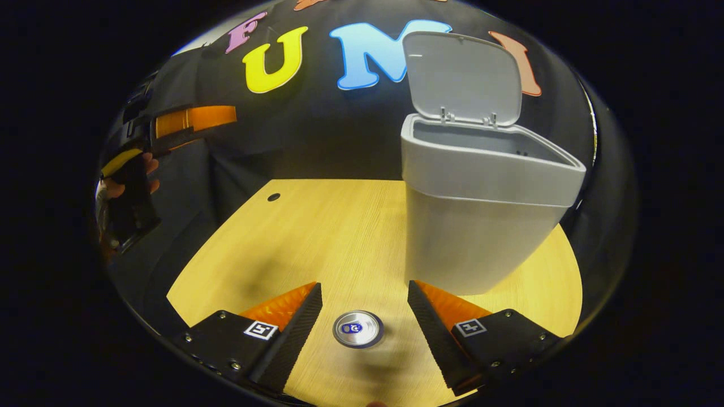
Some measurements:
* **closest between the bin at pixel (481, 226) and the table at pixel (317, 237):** The bin.
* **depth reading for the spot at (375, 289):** 31 cm.
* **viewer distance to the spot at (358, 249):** 39 cm.
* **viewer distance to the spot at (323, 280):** 33 cm.
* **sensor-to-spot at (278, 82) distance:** 39 cm.
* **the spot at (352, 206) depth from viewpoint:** 52 cm.
